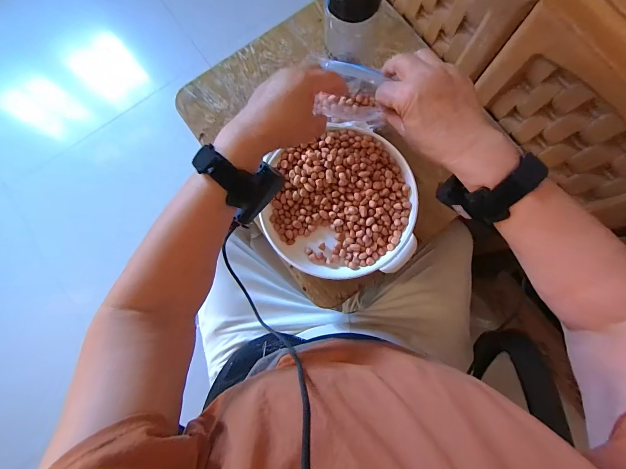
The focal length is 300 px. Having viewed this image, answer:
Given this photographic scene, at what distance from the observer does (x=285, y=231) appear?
1.463 feet

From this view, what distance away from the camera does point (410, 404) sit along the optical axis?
0.241 m

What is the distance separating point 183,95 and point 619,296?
60.0 centimetres

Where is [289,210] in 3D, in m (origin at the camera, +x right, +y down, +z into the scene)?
(-0.035, -0.036, 0.454)

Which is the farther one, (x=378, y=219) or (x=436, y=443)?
(x=378, y=219)

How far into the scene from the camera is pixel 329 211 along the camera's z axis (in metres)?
0.448

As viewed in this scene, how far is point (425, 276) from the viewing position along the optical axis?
536 mm

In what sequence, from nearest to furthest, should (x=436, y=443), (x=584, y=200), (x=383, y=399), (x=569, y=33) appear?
(x=436, y=443) < (x=383, y=399) < (x=569, y=33) < (x=584, y=200)

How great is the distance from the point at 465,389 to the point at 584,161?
1.234 ft

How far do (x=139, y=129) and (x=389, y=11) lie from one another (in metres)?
1.756

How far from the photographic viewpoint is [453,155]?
28.3 cm

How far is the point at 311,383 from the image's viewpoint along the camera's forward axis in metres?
0.260

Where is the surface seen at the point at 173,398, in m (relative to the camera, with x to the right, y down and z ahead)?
(-0.116, 0.137, 0.254)

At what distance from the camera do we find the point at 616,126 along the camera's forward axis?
35.7 cm

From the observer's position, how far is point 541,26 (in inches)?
13.81

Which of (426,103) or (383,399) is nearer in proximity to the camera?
(383,399)

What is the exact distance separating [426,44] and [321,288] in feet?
1.473

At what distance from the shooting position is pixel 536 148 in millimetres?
464

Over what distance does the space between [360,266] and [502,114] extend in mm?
328

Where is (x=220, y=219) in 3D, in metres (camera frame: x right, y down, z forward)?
(-0.086, -0.014, 0.285)

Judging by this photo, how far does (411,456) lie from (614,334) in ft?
0.609

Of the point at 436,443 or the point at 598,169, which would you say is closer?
the point at 436,443

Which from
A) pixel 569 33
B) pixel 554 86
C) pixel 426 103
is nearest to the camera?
pixel 426 103
